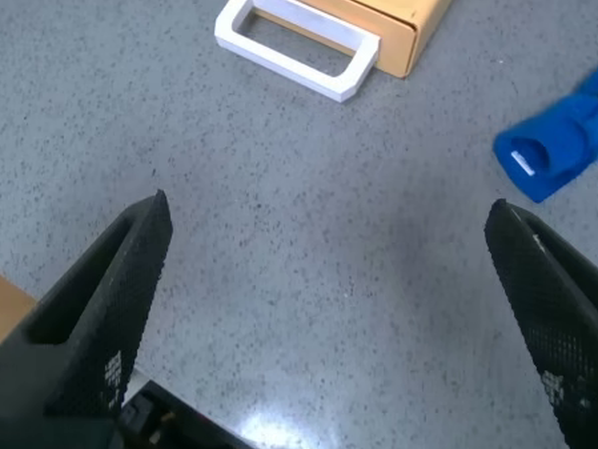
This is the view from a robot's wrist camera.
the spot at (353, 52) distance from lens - 41.4 cm.
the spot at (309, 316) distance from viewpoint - 37.0 cm.
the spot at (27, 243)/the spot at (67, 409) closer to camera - The spot at (67, 409).
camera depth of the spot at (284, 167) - 40.5 cm.
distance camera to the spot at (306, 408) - 35.2 cm.
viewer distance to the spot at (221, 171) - 40.9 cm.
